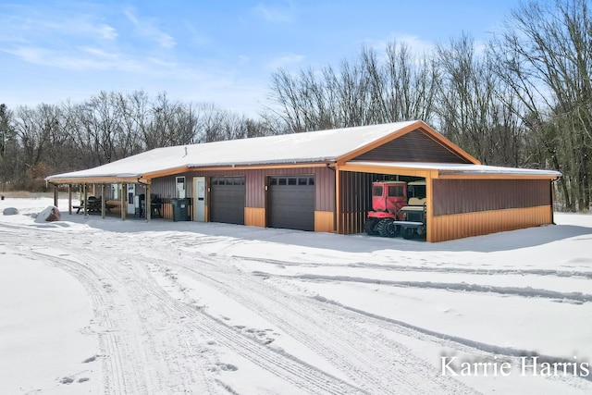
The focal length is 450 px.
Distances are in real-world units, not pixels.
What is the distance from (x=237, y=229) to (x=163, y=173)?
4965 millimetres

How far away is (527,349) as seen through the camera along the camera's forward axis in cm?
462

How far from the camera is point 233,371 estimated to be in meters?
4.30

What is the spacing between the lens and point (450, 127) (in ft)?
116

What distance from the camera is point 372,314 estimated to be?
19.9 ft

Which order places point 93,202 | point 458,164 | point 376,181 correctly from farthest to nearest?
point 93,202
point 458,164
point 376,181

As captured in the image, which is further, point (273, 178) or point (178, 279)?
point (273, 178)

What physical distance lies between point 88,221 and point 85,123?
1610 inches

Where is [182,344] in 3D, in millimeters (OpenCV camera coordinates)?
(-1256, 1630, 5027)

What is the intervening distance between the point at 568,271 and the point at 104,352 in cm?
746

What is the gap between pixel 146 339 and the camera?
17.1 ft

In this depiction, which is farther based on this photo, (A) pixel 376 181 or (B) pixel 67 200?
(B) pixel 67 200

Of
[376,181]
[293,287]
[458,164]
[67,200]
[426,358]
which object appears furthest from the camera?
[67,200]

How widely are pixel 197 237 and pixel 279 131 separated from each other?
34.0 m

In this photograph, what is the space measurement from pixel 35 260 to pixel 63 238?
4.57m

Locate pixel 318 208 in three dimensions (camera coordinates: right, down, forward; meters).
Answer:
(0.77, 0.38, 15.35)

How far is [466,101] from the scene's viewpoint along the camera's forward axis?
34781 mm

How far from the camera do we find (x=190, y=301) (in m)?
6.90

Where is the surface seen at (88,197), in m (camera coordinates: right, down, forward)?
(-12.19, 0.00, 26.64)

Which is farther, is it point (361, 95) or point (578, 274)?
point (361, 95)

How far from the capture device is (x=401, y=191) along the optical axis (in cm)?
1452

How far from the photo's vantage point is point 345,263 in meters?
9.77

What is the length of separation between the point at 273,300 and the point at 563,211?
25399 millimetres
